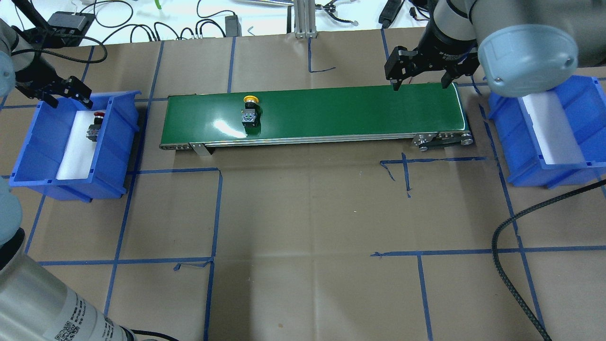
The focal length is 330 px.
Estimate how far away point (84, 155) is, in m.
0.900
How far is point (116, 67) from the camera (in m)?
1.072
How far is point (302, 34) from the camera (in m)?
1.049
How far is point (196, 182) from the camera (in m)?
0.883
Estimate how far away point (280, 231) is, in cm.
81.6
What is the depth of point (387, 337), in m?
0.706
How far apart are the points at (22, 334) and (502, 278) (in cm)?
84.3
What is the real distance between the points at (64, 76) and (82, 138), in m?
0.306
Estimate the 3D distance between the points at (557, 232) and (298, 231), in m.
0.612
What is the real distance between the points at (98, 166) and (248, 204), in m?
0.357
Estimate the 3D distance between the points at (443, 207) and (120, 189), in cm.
82.6
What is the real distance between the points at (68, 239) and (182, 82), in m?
0.534
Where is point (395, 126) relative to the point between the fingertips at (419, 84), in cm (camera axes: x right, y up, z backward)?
1.3, -5.0, -21.5
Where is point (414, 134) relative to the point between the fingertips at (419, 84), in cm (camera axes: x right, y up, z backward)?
6.3, -7.0, -21.4
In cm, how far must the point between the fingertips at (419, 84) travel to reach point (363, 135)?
24.1
